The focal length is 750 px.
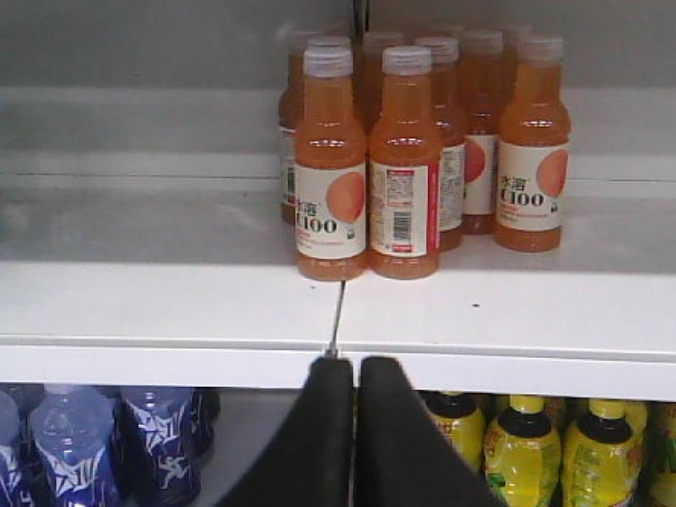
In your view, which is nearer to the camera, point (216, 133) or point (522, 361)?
point (522, 361)

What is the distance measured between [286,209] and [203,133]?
159mm

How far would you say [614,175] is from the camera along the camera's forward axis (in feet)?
2.771

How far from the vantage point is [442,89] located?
2.150 ft

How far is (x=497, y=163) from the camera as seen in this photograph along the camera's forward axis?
723 millimetres

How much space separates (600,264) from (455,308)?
165 millimetres

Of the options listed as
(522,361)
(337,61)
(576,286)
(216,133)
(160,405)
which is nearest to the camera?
(522,361)

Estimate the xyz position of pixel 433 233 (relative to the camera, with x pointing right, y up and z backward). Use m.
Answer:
(0.083, 0.017, -0.660)

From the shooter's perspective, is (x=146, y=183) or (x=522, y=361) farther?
(x=146, y=183)

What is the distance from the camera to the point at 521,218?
2.313 ft

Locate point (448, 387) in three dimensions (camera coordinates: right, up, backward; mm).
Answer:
(82, -100, -566)

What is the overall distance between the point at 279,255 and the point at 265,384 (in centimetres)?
17.2

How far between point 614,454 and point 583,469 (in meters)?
0.031

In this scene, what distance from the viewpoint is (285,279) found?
2.208 ft

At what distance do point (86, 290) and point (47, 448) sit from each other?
0.521 feet

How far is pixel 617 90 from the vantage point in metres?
0.813

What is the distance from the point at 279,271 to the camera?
686 mm

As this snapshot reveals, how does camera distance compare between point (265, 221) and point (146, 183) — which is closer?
point (265, 221)

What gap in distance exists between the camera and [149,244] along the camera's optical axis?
0.746 metres

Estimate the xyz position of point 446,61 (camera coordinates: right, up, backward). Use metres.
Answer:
(0.095, 0.168, -0.653)

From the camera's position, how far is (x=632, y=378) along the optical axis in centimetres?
54.8

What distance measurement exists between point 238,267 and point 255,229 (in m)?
0.090

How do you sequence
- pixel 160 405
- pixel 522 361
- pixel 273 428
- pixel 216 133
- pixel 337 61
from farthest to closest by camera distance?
pixel 273 428 → pixel 216 133 → pixel 160 405 → pixel 337 61 → pixel 522 361
